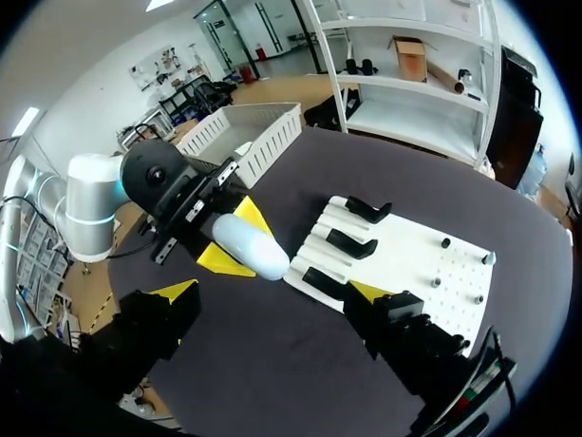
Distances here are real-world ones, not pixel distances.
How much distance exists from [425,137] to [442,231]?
1324 millimetres

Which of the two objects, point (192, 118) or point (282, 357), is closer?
point (282, 357)

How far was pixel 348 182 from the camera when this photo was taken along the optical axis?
34.2 centimetres

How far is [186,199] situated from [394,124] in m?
1.61

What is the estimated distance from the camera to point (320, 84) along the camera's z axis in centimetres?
242.4

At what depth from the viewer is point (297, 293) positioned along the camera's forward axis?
0.26 metres

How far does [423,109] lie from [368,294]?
1.92 metres

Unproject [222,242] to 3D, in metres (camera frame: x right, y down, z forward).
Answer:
(-0.043, 0.015, 0.121)

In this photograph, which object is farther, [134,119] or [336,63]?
[134,119]

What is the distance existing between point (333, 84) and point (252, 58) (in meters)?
3.32

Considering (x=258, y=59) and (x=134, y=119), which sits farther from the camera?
(x=258, y=59)

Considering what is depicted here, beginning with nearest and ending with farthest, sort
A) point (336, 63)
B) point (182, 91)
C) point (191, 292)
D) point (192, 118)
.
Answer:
point (191, 292), point (336, 63), point (182, 91), point (192, 118)

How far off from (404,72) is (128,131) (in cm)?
395.1

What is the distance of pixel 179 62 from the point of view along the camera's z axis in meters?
2.60

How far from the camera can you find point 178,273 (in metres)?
0.34

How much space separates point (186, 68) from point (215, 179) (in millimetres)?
4404

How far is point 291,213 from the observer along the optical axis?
341 millimetres

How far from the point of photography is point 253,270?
118mm

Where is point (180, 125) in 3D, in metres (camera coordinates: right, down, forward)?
(-1.536, -1.310, 2.306)

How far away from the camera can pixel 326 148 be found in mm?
412

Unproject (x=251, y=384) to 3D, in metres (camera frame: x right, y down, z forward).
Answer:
(-0.049, 0.224, 0.198)

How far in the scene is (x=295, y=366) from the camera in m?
0.20

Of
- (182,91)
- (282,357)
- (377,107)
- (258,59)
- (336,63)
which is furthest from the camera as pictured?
(258,59)
